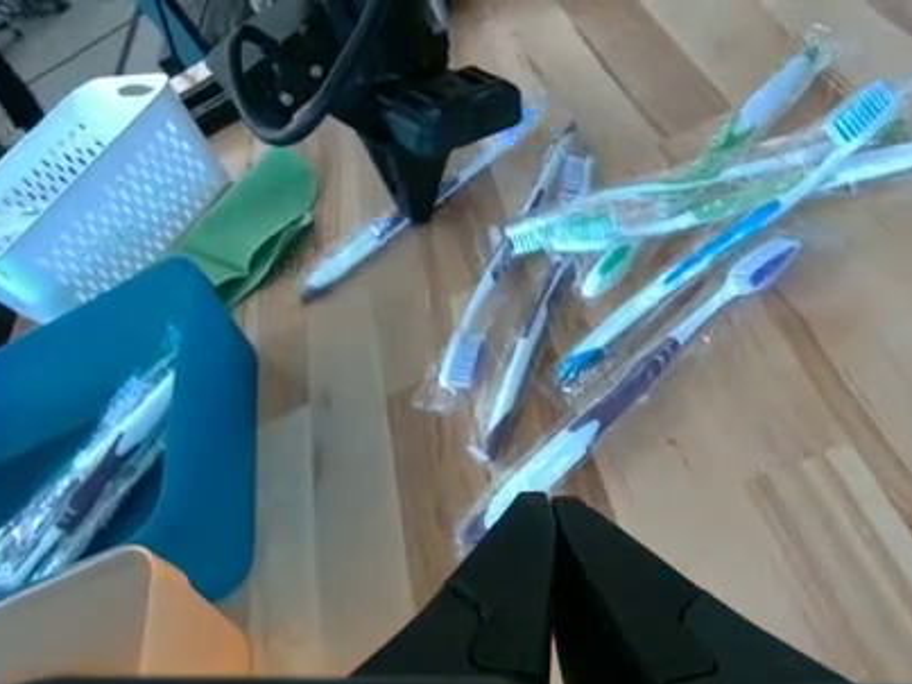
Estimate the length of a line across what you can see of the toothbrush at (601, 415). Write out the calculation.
True size ≈ 18.4 cm
Opposite edges: (462, 545), (790, 240)
Apparent size = √((790 - 462)² + (545 - 240)²) = 448 px
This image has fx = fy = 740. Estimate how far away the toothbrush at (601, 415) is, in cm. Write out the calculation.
Depth = focal length · true size / apparent size = 740 · 18.4 / 448 = 30.4 cm
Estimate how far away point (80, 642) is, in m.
0.308
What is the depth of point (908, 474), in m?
0.243
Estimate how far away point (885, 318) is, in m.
0.279
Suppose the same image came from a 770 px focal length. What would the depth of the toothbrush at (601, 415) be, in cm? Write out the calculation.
Depth = focal length · true size / apparent size = 770 · 18.4 / 448 = 31.6 cm
